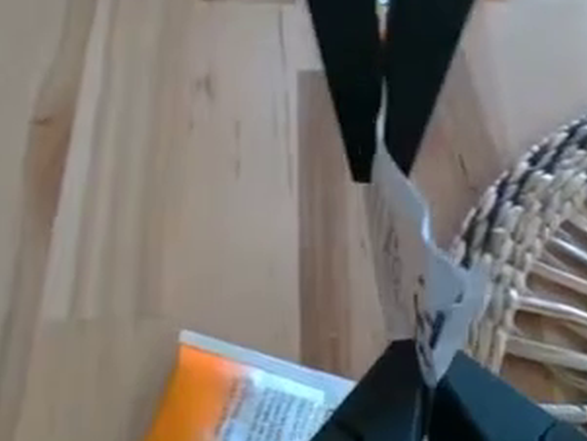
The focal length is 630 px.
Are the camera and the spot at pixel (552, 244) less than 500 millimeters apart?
yes
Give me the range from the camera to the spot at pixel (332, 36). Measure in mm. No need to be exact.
The camera is separated from the spot at pixel (332, 36) by 100 millimeters.
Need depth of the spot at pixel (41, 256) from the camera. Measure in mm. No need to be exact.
The estimated depth of the spot at pixel (41, 256) from the camera is 232 millimeters.
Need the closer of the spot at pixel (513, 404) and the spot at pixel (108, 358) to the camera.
For the spot at pixel (513, 404) versus the spot at pixel (108, 358), closer to the camera is the spot at pixel (513, 404).
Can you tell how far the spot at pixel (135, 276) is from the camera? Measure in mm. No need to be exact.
The camera is separated from the spot at pixel (135, 276) by 229 millimeters.
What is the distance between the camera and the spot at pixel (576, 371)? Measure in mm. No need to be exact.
The depth at the spot at pixel (576, 371) is 208 millimeters.
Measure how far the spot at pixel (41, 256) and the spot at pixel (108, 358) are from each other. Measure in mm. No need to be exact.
From the spot at pixel (41, 256) to the spot at pixel (108, 358) it is 46 millimeters.
